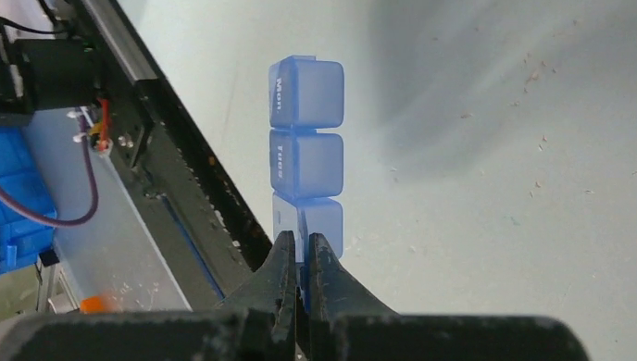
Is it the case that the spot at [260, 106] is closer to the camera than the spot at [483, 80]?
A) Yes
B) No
B) No
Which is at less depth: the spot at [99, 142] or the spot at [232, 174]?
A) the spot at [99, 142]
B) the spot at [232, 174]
B) the spot at [232, 174]
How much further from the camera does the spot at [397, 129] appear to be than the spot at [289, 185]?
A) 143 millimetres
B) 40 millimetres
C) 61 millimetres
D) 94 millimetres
B) 40 millimetres
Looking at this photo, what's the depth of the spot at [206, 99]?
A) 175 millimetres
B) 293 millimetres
B) 293 millimetres
